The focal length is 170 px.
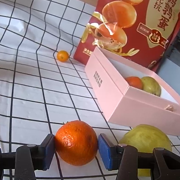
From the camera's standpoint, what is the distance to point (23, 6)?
1.277 feet

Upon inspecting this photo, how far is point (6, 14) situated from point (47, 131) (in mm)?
309

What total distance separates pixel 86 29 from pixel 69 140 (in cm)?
37.0

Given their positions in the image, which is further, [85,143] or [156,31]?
[156,31]

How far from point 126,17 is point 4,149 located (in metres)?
0.405

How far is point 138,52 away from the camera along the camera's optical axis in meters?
0.447

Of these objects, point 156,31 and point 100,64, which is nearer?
point 100,64

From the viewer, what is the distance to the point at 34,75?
0.293 m

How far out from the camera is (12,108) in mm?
194

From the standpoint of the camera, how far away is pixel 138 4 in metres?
0.395

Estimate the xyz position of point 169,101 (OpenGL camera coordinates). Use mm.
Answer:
(140, -19, -274)

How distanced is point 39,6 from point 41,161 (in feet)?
1.430

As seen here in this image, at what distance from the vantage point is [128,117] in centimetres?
26.7

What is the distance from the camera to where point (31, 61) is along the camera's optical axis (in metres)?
0.339

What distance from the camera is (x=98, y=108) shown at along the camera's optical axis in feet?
0.947

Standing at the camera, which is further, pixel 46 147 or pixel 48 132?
pixel 48 132

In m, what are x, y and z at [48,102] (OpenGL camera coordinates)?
(-0.060, -0.018, -0.242)
